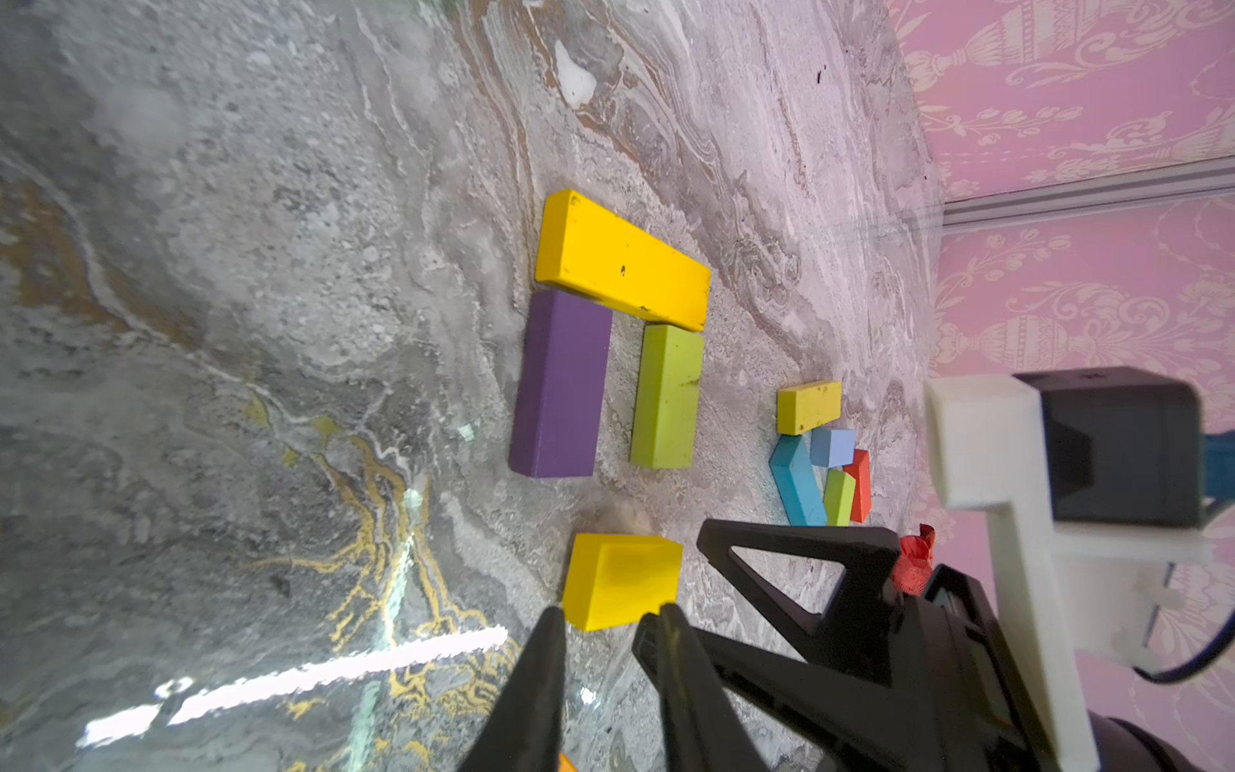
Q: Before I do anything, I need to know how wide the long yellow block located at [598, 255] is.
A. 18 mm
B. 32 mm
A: B
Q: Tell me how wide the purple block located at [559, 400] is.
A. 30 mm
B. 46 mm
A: A
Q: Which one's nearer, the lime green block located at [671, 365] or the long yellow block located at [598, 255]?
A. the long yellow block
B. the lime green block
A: A
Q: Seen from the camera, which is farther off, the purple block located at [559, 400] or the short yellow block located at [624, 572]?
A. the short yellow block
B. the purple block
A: A
